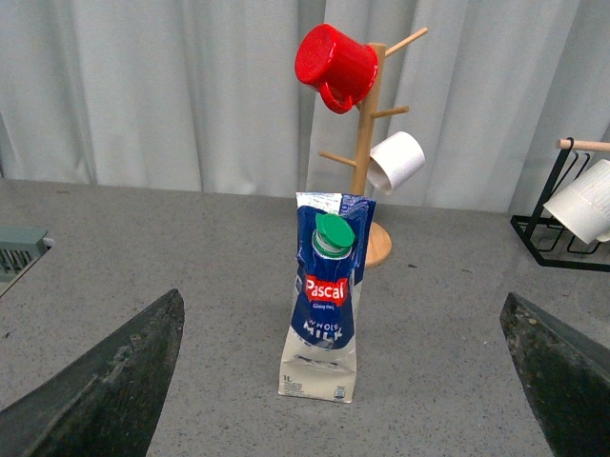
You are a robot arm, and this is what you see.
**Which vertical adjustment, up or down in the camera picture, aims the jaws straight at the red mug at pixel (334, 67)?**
Up.

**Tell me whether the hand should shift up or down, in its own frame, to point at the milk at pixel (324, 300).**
Down.

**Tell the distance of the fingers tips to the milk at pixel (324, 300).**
Approx. 181 mm.

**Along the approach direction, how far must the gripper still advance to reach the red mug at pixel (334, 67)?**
Approx. 353 mm.

